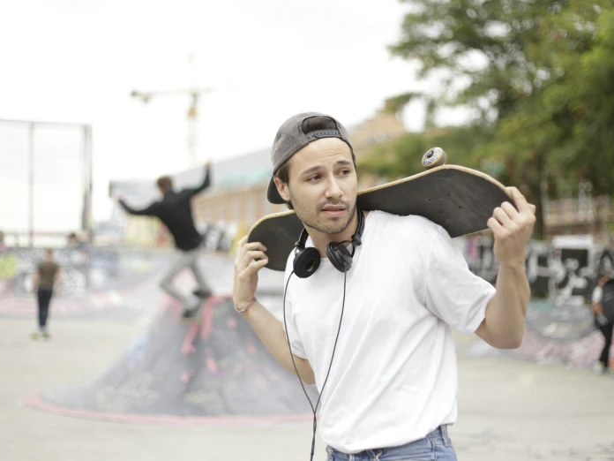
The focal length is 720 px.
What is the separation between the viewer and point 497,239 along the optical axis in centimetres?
176

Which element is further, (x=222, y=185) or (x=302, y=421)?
(x=222, y=185)

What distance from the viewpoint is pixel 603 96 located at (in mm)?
10136

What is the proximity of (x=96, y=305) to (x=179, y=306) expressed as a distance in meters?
16.4

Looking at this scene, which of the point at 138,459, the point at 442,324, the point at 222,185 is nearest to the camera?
the point at 442,324

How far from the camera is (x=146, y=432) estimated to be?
22.7 ft

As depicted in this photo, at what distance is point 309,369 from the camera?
2.40m

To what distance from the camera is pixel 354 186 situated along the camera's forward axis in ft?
6.65

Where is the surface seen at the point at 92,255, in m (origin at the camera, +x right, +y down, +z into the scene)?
(-7.98, 0.93, 26.71)

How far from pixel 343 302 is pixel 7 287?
24.0m

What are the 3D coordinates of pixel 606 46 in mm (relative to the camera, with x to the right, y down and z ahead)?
(4102, -2519, 9748)

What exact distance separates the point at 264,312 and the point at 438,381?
2.49 ft

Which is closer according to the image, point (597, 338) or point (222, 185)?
point (597, 338)

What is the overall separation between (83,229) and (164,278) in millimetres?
21471

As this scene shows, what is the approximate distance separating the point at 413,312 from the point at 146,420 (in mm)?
5973

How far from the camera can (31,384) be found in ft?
32.6

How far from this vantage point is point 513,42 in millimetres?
22659

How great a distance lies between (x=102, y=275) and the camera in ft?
87.1

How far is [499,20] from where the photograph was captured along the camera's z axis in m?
22.4

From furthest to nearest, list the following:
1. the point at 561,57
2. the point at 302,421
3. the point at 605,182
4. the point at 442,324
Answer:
the point at 605,182 → the point at 561,57 → the point at 302,421 → the point at 442,324

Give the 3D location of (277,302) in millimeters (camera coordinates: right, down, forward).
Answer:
(-445, 1084, 10796)

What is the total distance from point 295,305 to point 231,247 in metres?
33.6

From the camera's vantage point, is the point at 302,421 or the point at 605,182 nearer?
the point at 302,421
